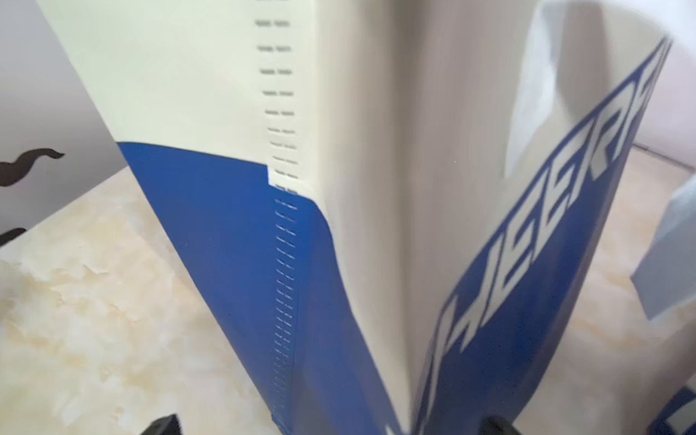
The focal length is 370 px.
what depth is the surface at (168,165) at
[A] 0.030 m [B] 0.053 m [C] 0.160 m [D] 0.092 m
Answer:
D
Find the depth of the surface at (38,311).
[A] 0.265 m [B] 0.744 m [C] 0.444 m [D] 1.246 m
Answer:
A
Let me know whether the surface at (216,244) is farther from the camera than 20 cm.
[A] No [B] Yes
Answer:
A
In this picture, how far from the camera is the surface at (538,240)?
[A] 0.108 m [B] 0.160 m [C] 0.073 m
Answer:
A
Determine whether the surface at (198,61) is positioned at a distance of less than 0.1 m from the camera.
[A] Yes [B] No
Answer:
A
